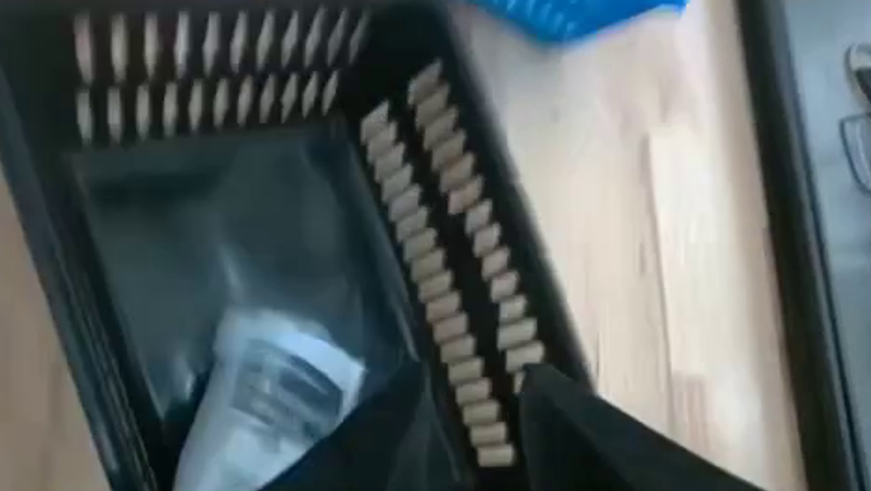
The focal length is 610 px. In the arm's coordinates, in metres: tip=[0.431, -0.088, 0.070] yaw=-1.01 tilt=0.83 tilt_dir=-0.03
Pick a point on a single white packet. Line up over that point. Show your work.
Single white packet: at (260, 392)
Spot straight below the gripper: (319, 413)
Gap right in the picture ≈ -0.017 m
Gap up in the picture ≈ 0.005 m
Picture right, in the arm's axes = (cos(yaw), sin(yaw)) = (cos(-1.01), sin(-1.01)) = (0.532, -0.847)
Picture up, in the arm's axes = (-sin(yaw), cos(yaw)) = (0.847, 0.532)
Move = gap right * picture right + gap up * picture up = -0.017 * (0.532, -0.847) + 0.005 * (0.847, 0.532) = (-0.005, 0.017) m
New position = tip + move = (0.431, -0.088) + (-0.005, 0.017) = (0.426, -0.071) m
Distance to move = sqrt((-0.005)^2 + 0.017^2) = 0.018 m
Lined up to begin with (within 0.02 m)? 0.018 < 0.02, so yes
